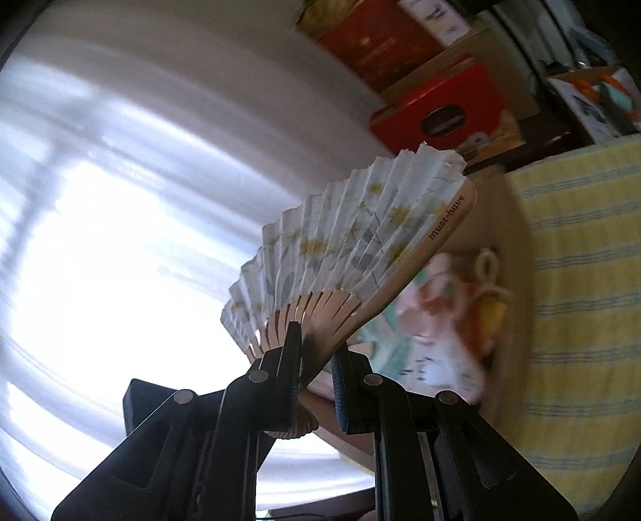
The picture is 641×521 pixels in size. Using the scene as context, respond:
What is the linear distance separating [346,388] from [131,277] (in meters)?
0.41

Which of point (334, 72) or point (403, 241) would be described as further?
point (334, 72)

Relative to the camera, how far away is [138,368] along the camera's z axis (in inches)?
13.64

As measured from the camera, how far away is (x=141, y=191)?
30.9 centimetres

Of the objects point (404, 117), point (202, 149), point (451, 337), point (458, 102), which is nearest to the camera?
point (451, 337)

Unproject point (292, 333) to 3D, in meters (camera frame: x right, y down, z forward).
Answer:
(-0.010, 0.032, 0.113)

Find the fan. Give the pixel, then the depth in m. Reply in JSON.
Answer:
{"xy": [353, 240], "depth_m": 0.142}

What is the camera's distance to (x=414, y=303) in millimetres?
237

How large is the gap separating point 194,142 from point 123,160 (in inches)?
5.28

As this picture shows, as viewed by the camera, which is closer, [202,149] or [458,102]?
[202,149]

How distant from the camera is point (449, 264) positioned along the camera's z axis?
253 mm

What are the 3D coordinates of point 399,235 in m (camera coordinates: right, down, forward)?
(0.043, -0.016, 0.119)

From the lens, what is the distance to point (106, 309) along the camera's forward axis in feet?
1.04

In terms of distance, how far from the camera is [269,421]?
0.212ft

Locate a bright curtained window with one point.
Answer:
(120, 221)

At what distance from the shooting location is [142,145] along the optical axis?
0.906 feet

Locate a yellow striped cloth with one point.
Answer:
(581, 280)

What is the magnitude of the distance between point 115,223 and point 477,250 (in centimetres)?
52.3

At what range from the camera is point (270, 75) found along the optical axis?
0.33 meters

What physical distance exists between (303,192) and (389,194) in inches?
9.69
